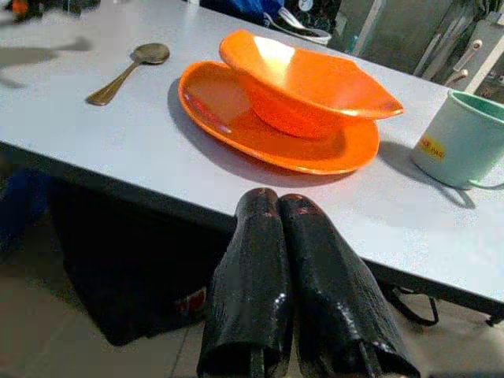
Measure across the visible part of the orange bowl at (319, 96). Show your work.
Actual size ≈ 13.6 cm
Edges: (237, 73), (388, 116)
Size in pixels = sqrt((388 - 237)^2 + (116 - 73)^2) = 157 px
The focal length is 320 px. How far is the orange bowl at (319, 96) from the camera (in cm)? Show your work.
Distance from the camera = focal length * actual size / size in pixels = 320 * 13.6 / 157 = 27.7 cm
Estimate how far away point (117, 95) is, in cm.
31.0
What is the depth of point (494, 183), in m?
0.371
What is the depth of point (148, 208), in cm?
22.5
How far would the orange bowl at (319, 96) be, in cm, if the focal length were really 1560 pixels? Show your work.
Distance from the camera = focal length * actual size / size in pixels = 1560 * 13.6 / 157 = 135.1 cm
